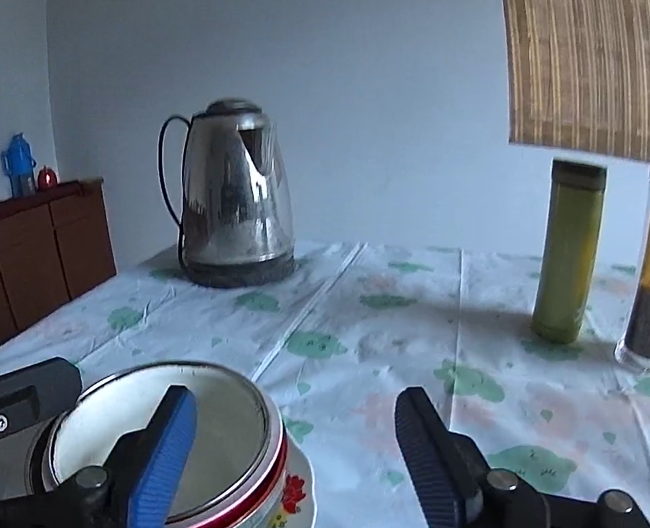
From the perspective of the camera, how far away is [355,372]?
1.199 feet

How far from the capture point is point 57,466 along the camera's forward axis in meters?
0.14

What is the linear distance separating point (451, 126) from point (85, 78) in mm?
2026

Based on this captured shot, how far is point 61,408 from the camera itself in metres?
0.12

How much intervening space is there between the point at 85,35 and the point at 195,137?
220.6 cm

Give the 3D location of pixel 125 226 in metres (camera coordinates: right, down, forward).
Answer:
(-1.171, -0.232, 2.292)

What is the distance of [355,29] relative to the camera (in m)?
1.57

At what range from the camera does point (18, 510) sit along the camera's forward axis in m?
0.06

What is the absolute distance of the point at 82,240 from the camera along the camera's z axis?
2130 millimetres

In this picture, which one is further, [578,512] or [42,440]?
[42,440]

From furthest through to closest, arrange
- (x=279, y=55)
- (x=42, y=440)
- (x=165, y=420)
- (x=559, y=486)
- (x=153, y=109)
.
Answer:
1. (x=153, y=109)
2. (x=279, y=55)
3. (x=559, y=486)
4. (x=42, y=440)
5. (x=165, y=420)

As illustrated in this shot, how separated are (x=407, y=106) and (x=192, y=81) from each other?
1.03 metres

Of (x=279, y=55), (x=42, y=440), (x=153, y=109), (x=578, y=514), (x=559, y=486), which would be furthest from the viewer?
(x=153, y=109)

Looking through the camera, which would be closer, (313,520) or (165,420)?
(165,420)

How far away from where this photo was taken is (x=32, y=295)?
179.4cm

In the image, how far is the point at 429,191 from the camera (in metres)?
1.72

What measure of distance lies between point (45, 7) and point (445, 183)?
2701 millimetres

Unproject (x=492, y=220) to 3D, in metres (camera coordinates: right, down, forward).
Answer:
(0.705, -0.185, 1.678)

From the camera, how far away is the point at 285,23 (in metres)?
1.64

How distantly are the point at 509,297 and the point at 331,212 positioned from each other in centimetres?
140.9

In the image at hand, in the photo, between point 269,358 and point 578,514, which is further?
point 269,358

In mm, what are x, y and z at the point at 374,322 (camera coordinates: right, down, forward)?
(53, 62, 449)

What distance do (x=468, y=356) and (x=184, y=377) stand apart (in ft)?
0.90
